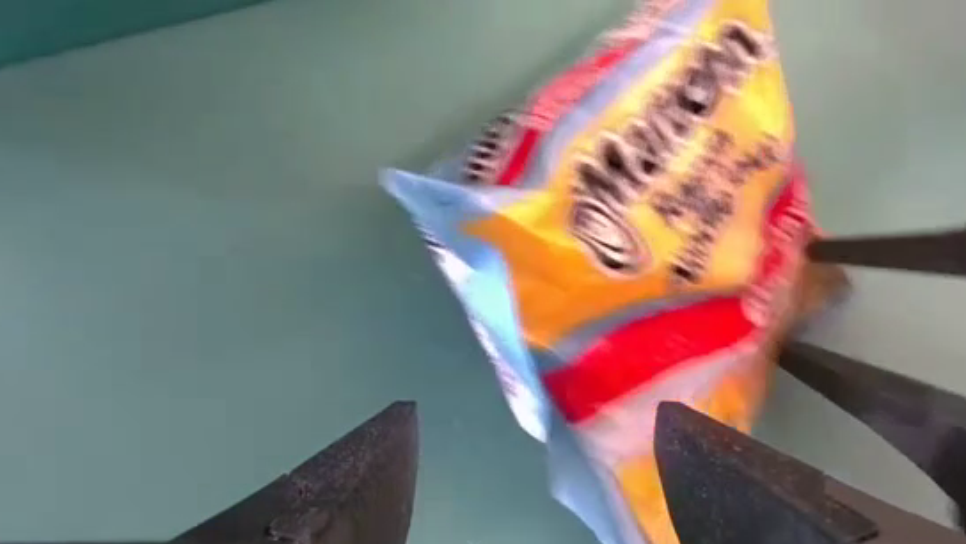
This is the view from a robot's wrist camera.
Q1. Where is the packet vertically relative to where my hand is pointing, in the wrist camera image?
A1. up 32 millimetres

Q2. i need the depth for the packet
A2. about 136 millimetres

